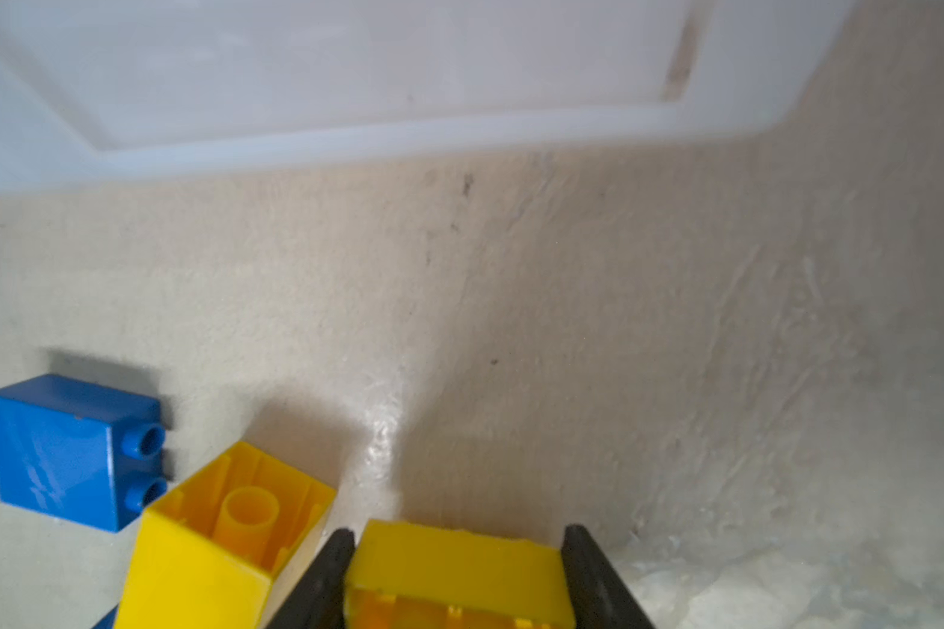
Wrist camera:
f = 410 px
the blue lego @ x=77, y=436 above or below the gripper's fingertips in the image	above
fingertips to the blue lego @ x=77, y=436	101 mm to the left, then 14 mm up, then 23 mm forward
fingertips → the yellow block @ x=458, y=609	16 mm
